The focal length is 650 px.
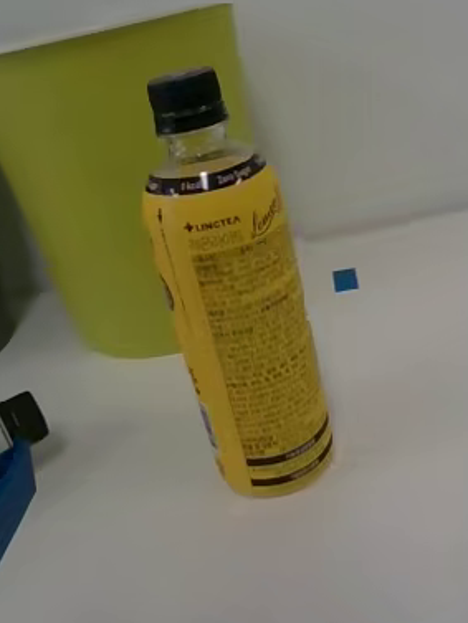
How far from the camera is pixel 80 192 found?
42.2 cm

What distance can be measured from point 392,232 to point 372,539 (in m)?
0.356

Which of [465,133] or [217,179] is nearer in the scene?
[217,179]

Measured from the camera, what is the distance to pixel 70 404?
1.504ft

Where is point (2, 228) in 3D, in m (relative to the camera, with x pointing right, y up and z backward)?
(-0.214, 0.078, -0.611)

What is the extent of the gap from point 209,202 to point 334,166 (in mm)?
356

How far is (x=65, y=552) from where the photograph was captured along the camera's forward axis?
0.337 m

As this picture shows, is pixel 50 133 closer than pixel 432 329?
Yes

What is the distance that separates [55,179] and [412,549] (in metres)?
0.302

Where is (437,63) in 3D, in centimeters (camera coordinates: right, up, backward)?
(17.7, 21.6, -54.1)

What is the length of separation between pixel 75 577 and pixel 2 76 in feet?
0.915

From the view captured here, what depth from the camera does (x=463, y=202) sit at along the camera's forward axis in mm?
605

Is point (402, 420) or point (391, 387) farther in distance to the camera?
point (391, 387)

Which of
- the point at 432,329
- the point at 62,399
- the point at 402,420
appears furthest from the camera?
the point at 62,399

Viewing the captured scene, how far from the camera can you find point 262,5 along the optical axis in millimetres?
519

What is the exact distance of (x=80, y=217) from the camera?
43.3 centimetres

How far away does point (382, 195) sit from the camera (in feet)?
1.977

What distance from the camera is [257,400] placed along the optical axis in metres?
0.304

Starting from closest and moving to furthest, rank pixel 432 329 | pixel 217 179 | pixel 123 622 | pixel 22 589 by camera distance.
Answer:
1. pixel 217 179
2. pixel 123 622
3. pixel 22 589
4. pixel 432 329

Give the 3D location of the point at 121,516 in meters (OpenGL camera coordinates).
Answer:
(-0.058, -0.107, -0.350)

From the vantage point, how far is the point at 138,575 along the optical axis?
31.3 cm

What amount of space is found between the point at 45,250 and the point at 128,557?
241 mm

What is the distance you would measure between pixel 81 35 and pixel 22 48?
0.117 feet
